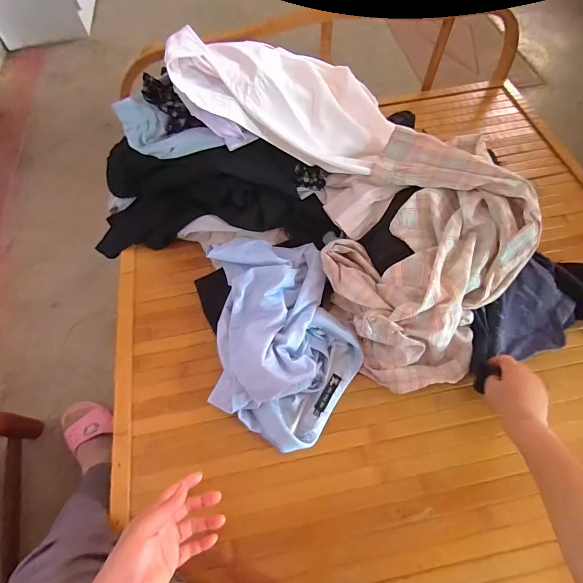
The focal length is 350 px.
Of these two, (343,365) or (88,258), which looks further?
(88,258)

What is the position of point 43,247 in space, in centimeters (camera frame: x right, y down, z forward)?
(-74.1, -13.3, 104.4)

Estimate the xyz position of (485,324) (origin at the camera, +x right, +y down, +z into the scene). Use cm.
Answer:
(30.7, 5.3, 55.2)

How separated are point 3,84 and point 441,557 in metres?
2.08

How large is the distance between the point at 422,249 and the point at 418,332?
0.428 feet

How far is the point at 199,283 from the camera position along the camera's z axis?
2.118 ft

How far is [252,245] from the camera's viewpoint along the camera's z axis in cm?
59.9

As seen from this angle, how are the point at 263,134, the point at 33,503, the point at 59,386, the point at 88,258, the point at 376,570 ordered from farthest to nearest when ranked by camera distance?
the point at 88,258 → the point at 59,386 → the point at 33,503 → the point at 263,134 → the point at 376,570

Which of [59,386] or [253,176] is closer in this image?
[253,176]

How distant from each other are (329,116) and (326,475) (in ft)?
1.86

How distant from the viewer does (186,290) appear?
0.65 m

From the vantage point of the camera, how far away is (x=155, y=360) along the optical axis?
0.59 metres

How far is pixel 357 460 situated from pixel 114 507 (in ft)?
1.13

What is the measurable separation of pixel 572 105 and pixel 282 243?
1.39 m

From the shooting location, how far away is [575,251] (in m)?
0.68

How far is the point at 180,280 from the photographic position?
0.66 m

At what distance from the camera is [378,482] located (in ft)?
1.62

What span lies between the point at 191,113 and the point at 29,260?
0.77 m

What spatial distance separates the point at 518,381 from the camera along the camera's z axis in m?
0.46

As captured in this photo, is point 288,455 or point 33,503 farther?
point 33,503

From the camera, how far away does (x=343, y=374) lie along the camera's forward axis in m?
0.56

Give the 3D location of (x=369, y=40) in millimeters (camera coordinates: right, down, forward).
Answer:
(313, -1004, 1393)

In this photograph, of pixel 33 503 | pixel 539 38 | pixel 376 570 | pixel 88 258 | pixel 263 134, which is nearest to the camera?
pixel 376 570
